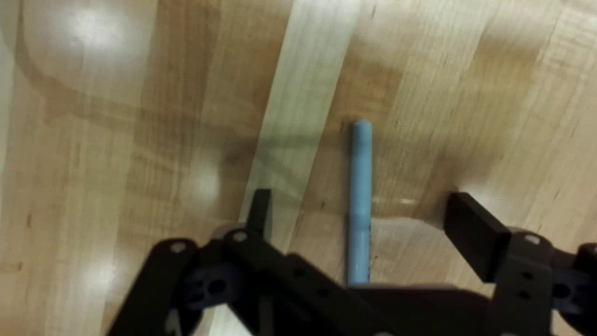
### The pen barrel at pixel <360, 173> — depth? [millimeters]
Approximately 153 millimeters

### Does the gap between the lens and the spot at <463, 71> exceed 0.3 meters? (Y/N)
N

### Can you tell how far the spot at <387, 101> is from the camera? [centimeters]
Approximately 15.2 centimeters

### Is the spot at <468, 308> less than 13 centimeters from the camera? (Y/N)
Y

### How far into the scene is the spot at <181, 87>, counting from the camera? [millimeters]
Approximately 149 millimeters

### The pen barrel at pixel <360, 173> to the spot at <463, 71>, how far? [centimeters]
Approximately 6.3 centimeters

